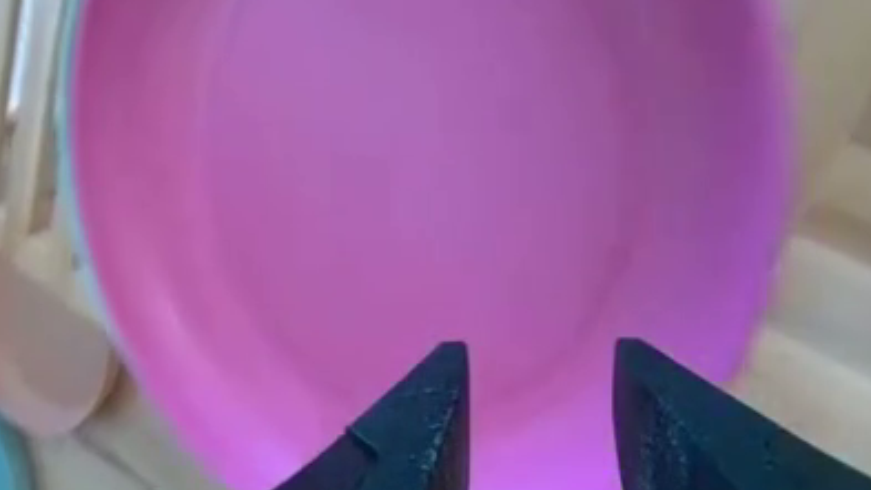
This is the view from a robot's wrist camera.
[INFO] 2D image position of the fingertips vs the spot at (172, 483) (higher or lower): higher
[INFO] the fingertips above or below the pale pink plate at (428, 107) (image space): below
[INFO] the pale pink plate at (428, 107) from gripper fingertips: 97 millimeters
